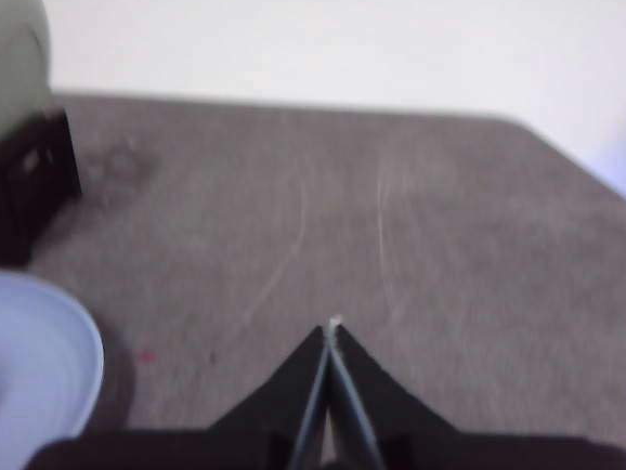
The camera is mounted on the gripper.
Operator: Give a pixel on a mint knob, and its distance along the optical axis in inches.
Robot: No mint knob visible.
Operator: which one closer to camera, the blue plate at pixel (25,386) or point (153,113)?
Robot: The blue plate at pixel (25,386).
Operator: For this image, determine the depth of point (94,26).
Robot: Roughly 26.1 inches.
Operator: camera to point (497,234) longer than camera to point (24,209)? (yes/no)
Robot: Yes.
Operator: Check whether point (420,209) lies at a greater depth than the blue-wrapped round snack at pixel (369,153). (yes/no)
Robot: No blue-wrapped round snack in view.
